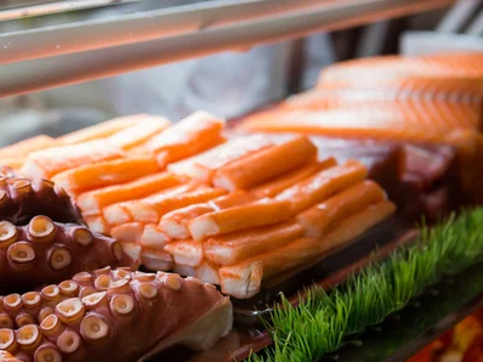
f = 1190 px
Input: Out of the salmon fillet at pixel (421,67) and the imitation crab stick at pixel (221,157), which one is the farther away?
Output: That's the salmon fillet.
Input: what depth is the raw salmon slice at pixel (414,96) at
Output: About 970 millimeters.
